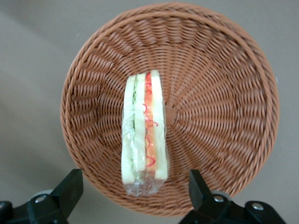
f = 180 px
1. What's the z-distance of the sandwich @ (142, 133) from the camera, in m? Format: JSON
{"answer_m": 0.201}
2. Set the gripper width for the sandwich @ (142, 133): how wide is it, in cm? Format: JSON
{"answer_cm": 5.1}
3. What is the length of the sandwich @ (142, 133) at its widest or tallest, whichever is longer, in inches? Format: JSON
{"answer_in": 6.0}
